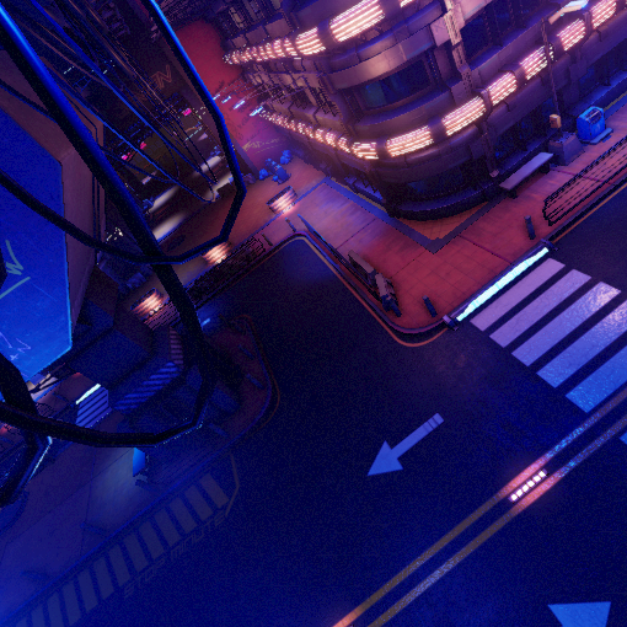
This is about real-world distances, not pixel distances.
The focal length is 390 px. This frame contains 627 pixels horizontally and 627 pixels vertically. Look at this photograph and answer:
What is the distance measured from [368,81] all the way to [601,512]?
1588 cm

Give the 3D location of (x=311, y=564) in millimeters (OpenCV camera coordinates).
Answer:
(10, 7230, 11742)

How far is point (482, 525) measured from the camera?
9.87 meters

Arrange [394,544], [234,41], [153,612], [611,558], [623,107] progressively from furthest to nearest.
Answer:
[234,41], [623,107], [153,612], [394,544], [611,558]

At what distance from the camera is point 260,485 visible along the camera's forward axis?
47.9 ft

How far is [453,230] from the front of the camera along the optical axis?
1730 centimetres

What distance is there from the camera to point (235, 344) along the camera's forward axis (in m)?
20.9

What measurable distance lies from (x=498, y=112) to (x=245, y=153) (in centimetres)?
2499

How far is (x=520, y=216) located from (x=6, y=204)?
16755 millimetres

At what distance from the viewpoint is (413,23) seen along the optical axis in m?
13.0

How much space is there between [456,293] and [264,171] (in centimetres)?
2612

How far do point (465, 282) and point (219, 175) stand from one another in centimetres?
3763

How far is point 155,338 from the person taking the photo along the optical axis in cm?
1699

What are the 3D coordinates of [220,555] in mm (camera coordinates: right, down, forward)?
(-2985, 7944, 13679)

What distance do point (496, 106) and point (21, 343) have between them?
18.3m

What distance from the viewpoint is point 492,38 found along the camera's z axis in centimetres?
1431

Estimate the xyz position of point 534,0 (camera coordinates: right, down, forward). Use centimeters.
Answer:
(871, -1233, 1426)

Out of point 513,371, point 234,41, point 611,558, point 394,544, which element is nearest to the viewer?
point 611,558

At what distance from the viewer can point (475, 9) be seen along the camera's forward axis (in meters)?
13.1

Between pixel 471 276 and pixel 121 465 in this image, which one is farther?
pixel 121 465

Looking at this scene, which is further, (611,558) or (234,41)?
(234,41)

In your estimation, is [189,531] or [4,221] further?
[189,531]

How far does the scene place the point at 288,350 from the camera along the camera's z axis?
18569mm
